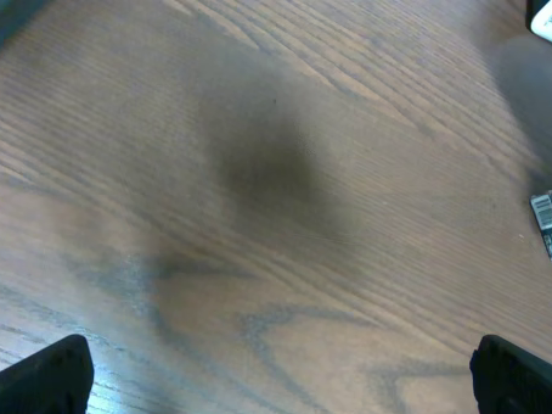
Q1. Moving forward 5.5 inches along where it's aimed, does the hand stay short of the white barcode label?
1) Yes 2) No
A1. 1)

Q2. If you want to line up with the white barcode label, is it a left or a right move?
1) left 2) right
A2. 2)

